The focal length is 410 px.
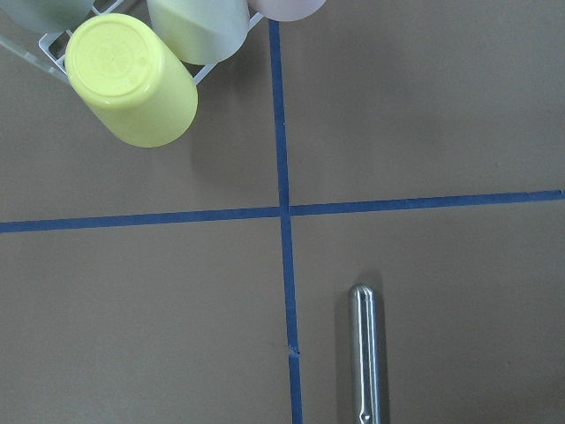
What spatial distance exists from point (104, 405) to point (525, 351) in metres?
0.408

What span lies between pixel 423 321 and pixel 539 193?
16.5 centimetres

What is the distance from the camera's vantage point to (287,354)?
15.51 inches

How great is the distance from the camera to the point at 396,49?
0.391m

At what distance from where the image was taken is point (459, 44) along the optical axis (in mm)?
391

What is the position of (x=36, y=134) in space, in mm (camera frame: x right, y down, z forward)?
(-237, -77, 394)

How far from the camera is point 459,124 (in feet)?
1.284

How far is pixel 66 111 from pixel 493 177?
414 mm

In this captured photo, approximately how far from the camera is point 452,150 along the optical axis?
392 mm

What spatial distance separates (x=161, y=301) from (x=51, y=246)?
4.66 inches

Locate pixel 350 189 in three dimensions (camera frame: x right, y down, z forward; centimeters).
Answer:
(6.4, -2.4, 39.2)

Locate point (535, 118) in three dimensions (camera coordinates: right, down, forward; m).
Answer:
(0.241, -0.091, 0.391)

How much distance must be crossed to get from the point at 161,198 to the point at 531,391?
40.1 cm

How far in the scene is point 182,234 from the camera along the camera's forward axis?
394mm

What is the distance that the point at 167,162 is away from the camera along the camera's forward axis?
1.290 feet

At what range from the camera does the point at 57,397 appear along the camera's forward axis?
1.297ft

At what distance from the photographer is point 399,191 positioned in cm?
39.2

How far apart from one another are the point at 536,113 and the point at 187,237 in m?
0.354
